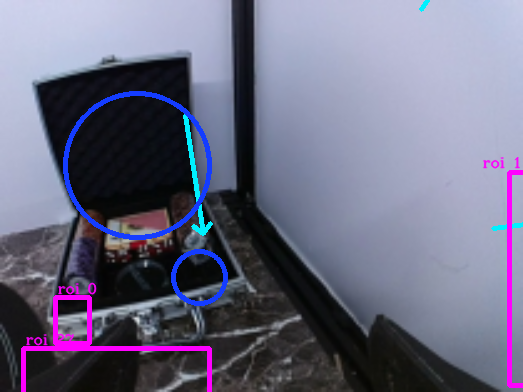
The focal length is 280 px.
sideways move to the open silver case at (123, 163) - left: 0.18 metres
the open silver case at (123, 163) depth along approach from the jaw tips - 0.27 metres
